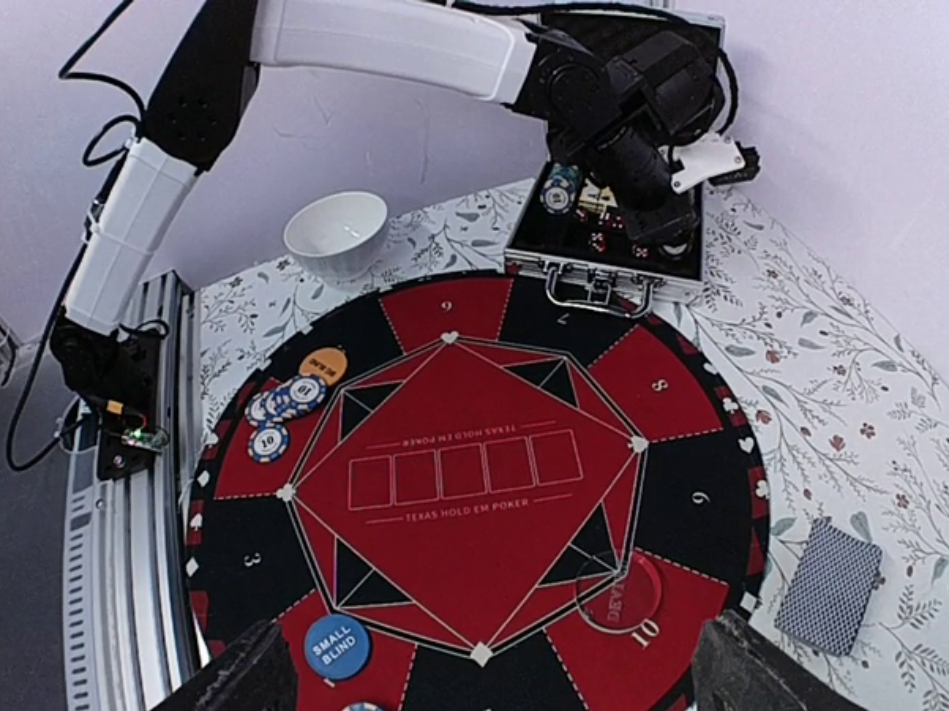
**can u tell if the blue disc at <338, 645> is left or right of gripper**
Left

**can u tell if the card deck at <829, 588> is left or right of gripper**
Right

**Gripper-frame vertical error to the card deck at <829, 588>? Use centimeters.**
Down 17.6 cm

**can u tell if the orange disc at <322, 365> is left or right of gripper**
Left

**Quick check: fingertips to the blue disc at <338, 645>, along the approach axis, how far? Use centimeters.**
16.0 cm

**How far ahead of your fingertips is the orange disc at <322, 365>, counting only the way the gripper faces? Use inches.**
15.4 in

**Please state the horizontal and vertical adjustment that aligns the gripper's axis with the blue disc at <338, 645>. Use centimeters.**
Left 10.4 cm / down 22.3 cm

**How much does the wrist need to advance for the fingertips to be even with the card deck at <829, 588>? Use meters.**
0.148 m

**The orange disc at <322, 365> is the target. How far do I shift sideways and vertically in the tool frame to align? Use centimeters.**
Left 15.6 cm / down 11.5 cm

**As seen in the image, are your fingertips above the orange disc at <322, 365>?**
No

